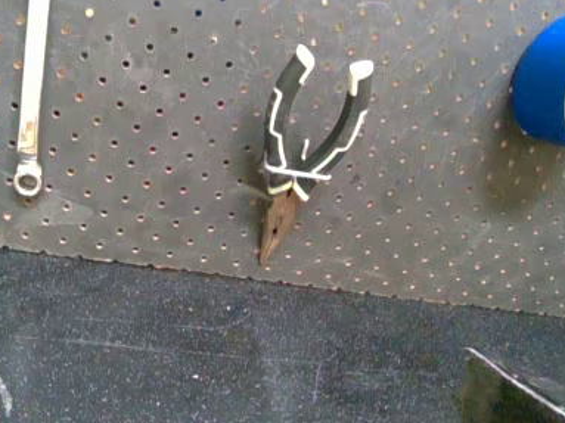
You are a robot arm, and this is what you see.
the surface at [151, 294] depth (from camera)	34 cm
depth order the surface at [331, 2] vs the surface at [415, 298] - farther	The surface at [415, 298]
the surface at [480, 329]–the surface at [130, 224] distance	31 cm
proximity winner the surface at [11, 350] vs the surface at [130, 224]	The surface at [11, 350]
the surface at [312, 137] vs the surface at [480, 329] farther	The surface at [480, 329]
